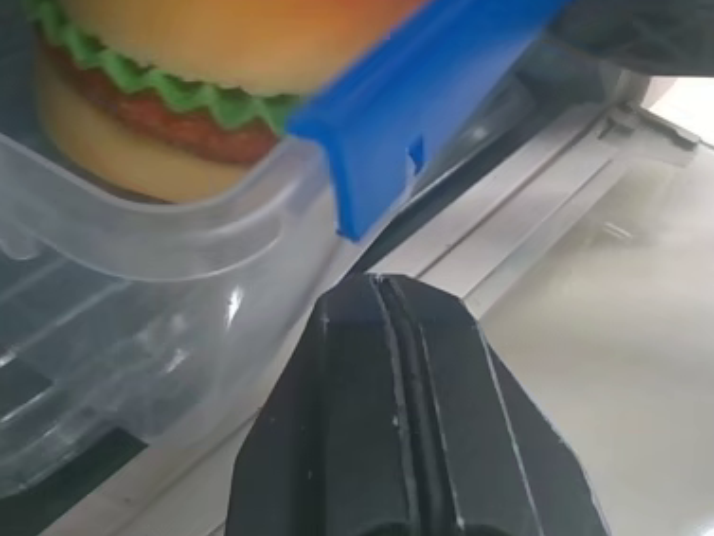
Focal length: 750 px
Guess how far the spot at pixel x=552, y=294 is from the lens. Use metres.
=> ~0.231 metres
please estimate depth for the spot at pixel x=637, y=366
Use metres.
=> ~0.221 metres
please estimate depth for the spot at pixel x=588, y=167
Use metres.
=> ~0.248 metres
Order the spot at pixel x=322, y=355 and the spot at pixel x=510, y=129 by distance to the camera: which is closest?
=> the spot at pixel x=322, y=355
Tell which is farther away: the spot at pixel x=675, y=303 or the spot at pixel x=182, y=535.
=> the spot at pixel x=675, y=303
